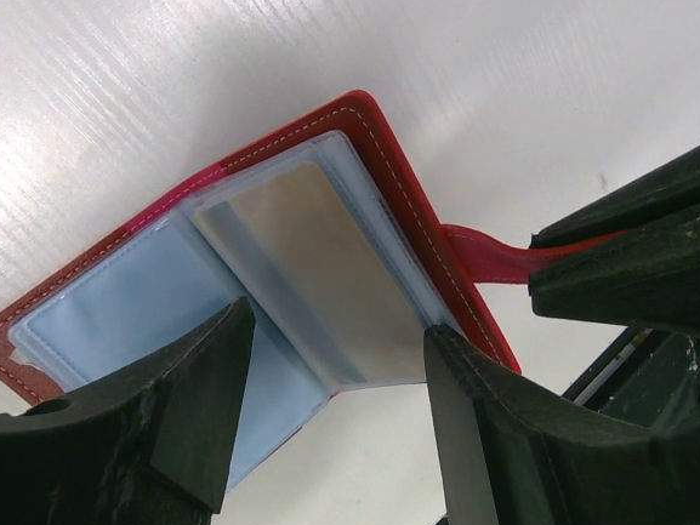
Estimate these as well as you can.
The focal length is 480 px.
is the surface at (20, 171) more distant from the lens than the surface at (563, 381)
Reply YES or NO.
NO.
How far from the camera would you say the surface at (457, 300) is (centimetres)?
13.2
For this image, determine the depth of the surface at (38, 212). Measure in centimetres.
14.4
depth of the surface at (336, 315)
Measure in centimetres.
15.0
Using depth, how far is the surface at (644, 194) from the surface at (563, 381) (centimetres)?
19.9
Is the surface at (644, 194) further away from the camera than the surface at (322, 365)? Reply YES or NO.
NO.
